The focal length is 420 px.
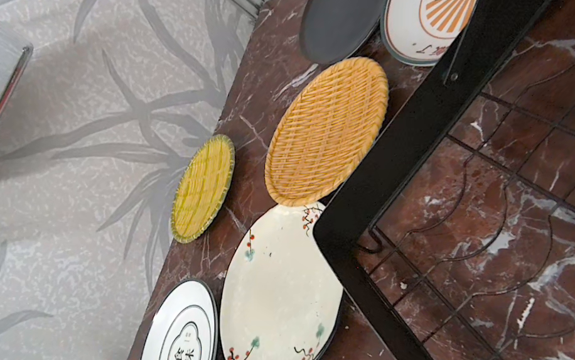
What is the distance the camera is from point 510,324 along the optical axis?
294 mm

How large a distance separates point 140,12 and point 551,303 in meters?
0.75

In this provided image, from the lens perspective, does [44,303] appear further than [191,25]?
No

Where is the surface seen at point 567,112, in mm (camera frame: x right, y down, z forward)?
(185, -41, 313)

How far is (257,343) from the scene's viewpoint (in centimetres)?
45.6

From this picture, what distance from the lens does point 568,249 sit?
0.29 m

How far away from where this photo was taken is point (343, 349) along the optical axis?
0.38 meters

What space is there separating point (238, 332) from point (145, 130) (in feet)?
1.49

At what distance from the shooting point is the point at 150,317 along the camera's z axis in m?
0.69

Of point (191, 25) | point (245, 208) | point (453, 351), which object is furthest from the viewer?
point (191, 25)

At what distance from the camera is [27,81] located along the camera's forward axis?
26.35 inches

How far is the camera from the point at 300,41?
626 millimetres

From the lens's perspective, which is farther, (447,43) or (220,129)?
(220,129)

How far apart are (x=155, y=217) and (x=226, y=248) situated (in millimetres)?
275

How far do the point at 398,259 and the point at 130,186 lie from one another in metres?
0.56

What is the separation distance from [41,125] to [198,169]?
27.4cm

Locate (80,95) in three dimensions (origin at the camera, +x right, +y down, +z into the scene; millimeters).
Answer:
(-368, -139, 720)

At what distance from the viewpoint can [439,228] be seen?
36.2cm

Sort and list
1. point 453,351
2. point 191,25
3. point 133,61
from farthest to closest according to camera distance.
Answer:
point 191,25
point 133,61
point 453,351

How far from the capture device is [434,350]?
32.2 cm

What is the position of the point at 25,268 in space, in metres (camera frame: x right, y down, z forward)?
(-0.454, 0.143, 0.676)

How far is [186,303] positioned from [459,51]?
1.504 ft
